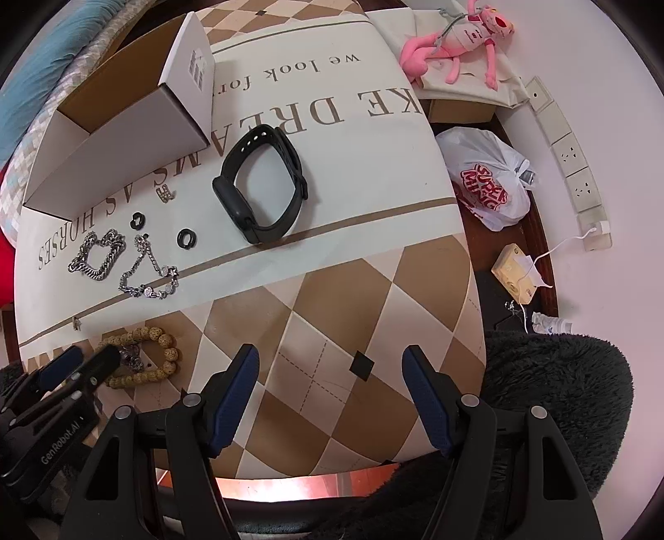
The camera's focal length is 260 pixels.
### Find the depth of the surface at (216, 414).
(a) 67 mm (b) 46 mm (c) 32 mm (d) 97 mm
a

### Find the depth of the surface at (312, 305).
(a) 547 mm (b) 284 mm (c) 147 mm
c

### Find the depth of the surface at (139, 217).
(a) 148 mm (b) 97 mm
a

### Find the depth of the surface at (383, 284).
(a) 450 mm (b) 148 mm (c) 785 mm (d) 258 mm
b

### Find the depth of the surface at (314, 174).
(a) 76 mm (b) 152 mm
b

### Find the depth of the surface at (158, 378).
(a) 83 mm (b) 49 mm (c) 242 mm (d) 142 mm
d

